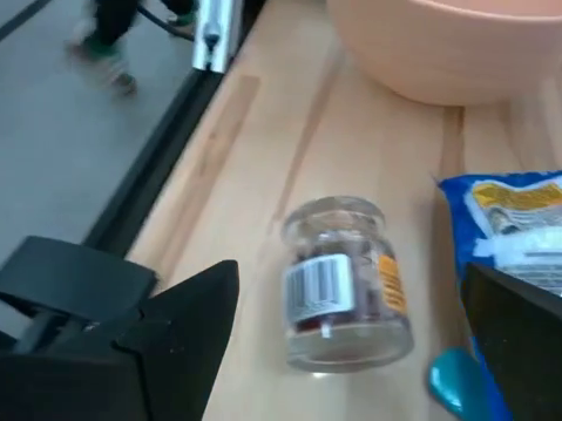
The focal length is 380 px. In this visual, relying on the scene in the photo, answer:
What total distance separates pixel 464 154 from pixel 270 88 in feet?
0.373

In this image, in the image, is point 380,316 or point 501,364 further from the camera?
point 380,316

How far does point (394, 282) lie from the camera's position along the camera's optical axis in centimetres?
11.4

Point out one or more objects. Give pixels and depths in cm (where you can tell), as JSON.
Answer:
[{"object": "pink bowl", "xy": [469, 46], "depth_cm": 14.8}, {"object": "small glass jar", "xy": [339, 297]}]

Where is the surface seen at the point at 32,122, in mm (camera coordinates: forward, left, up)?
(1467, 896, 319)

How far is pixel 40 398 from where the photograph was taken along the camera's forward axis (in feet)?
0.141

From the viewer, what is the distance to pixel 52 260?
15.5cm

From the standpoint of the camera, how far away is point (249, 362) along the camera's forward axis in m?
0.138

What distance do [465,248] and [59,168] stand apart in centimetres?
145.6

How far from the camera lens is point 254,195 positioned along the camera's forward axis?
18.0cm

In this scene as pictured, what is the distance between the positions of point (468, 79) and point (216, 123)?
12.7 centimetres

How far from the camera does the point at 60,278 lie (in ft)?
0.494

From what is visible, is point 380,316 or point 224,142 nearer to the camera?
point 380,316

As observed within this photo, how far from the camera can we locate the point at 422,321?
0.142 m

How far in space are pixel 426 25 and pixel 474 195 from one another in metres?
0.070

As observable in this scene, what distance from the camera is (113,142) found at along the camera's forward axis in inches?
55.08

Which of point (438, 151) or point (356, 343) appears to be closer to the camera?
point (356, 343)

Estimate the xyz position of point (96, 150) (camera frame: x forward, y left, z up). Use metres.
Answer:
(1.382, 0.632, 0.206)
